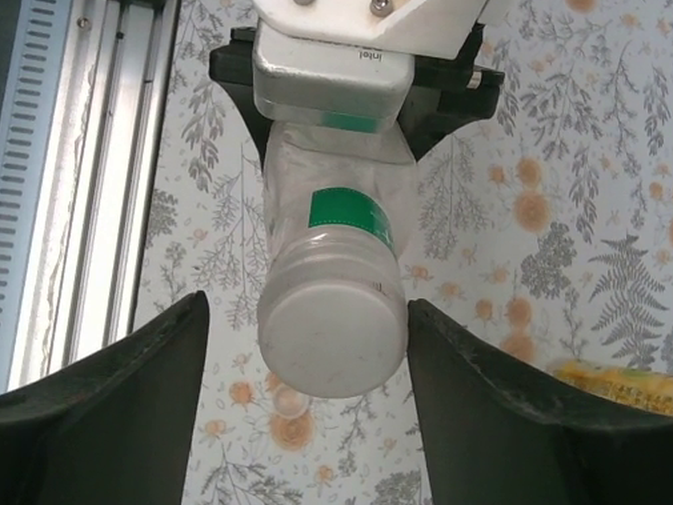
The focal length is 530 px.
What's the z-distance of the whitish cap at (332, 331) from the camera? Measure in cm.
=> 13.2 cm
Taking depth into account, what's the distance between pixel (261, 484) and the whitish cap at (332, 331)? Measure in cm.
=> 38.5 cm
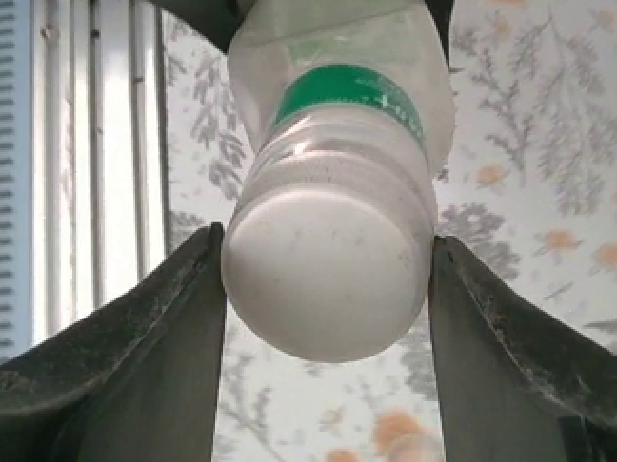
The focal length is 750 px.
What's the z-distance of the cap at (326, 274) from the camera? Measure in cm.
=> 13.9 cm
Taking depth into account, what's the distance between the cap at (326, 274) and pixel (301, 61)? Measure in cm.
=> 8.2 cm
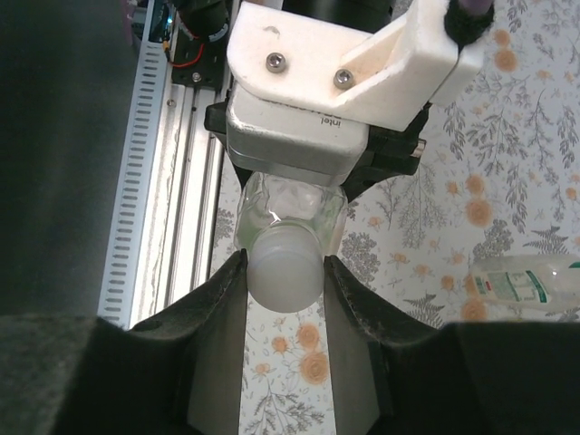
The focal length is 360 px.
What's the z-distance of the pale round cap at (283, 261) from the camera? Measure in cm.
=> 14.2 cm
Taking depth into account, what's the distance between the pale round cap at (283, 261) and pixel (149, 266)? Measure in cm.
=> 36.9 cm
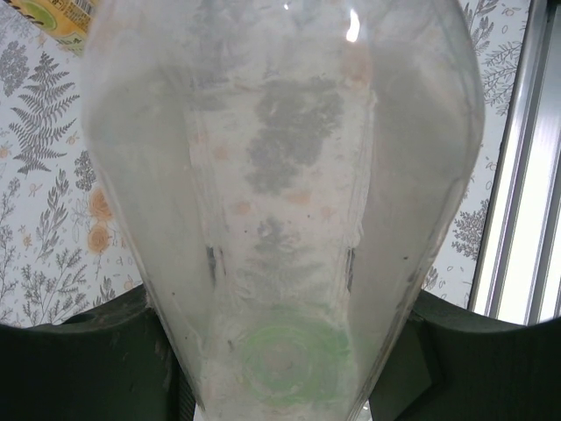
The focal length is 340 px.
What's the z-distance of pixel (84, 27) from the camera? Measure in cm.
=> 33.6 cm
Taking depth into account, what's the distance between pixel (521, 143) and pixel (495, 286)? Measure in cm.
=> 12.7 cm
